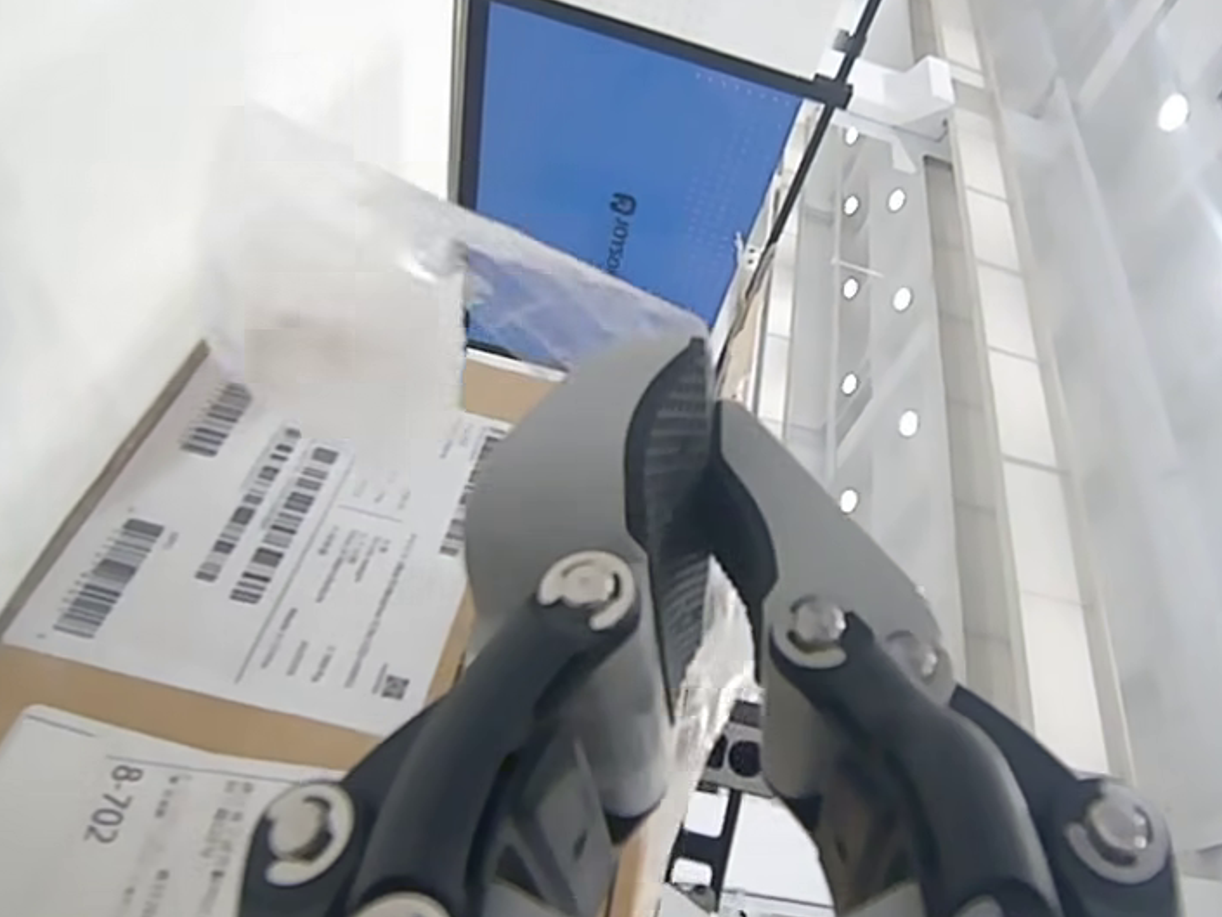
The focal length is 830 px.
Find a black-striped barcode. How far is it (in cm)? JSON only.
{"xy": [99, 591], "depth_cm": 19.3}
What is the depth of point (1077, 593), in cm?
562.6
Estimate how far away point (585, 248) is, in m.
2.931
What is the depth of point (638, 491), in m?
0.101
